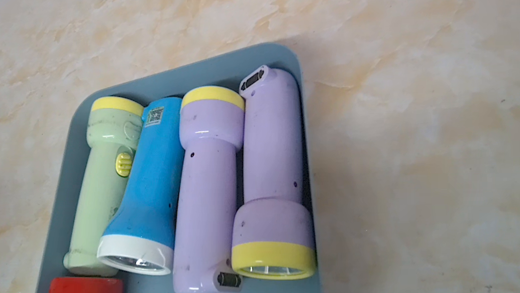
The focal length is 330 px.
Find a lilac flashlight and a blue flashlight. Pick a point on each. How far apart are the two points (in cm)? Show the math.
Lilac flashlight: pixel (212, 107), depth: about 21.6 cm
Blue flashlight: pixel (136, 246), depth: about 20.0 cm
Gap across the image: about 9.1 cm
Depth gap = 21.6 - 20.0 = 1.6 cm
Distance = sqrt(gap across the image^2 + depth gap^2) = sqrt(9.1^2 + 1.6^2) = 9.2 cm
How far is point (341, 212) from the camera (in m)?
0.21
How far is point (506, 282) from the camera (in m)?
0.16
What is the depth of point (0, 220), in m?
0.33
